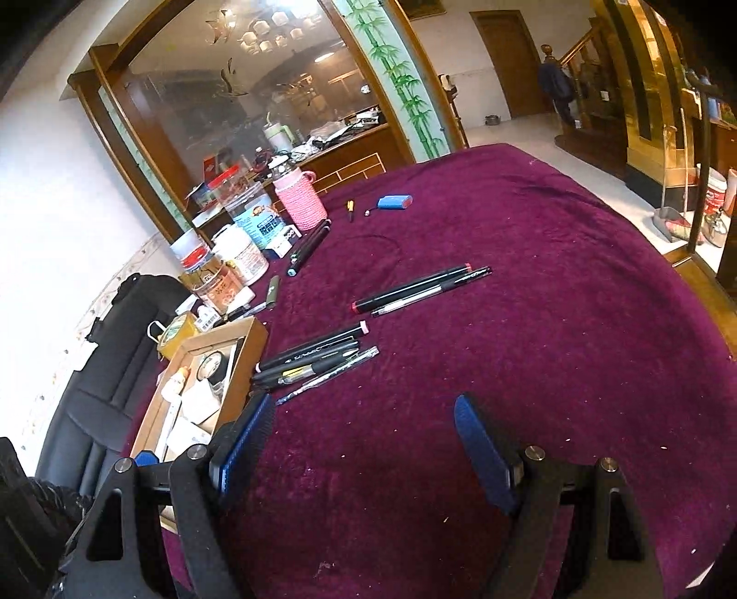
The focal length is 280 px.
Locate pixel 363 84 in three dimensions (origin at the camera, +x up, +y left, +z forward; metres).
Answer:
(1.127, 0.004, 1.024)

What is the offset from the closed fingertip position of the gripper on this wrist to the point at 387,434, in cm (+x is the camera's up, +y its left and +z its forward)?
(-6.0, -1.8, 9.0)

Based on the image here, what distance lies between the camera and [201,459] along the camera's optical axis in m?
0.067

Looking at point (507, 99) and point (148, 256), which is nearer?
point (148, 256)

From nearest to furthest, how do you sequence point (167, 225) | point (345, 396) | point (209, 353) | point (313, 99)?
point (345, 396) → point (209, 353) → point (313, 99) → point (167, 225)

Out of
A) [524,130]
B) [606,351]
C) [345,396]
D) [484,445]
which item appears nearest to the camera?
[484,445]

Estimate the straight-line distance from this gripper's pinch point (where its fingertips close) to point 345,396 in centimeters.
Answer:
14.2

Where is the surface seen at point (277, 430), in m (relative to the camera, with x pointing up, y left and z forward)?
(-0.117, 0.091, 0.268)

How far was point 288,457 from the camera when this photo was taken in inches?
9.41

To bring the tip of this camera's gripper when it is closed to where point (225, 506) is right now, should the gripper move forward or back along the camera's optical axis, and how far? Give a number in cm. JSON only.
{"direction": "back", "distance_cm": 6.9}

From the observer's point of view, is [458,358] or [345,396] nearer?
[458,358]

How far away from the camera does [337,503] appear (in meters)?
0.190

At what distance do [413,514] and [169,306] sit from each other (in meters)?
1.638

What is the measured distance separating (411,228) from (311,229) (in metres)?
0.275

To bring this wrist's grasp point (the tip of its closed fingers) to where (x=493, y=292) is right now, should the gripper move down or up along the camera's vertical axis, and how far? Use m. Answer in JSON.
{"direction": "up", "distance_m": 0.063}

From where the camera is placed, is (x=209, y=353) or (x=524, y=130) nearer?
(x=209, y=353)

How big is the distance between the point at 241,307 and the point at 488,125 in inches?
185.89

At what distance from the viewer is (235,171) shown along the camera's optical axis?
1.673 ft

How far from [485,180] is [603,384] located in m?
0.445

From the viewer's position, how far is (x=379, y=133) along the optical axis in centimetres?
107.3

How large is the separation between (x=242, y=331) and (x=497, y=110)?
493.1 cm

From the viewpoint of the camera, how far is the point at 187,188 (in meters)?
1.333

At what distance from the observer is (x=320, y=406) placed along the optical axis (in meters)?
0.269

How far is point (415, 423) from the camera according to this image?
0.216 m

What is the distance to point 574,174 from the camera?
1.627 m

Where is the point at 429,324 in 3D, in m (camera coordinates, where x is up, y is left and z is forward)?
(-0.007, -0.067, 0.284)

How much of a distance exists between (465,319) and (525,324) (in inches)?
2.44
